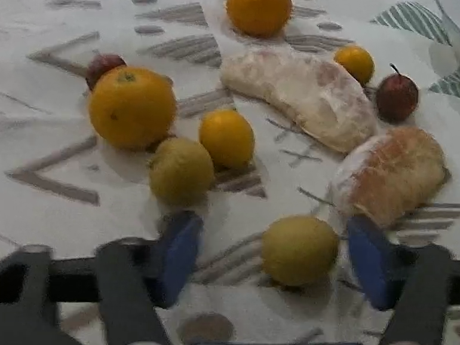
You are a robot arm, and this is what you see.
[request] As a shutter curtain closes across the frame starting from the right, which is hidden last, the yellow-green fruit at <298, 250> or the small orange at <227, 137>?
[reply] the small orange
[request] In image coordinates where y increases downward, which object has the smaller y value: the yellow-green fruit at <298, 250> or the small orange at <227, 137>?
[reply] the small orange
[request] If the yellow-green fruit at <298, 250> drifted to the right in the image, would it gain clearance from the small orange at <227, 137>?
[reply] yes
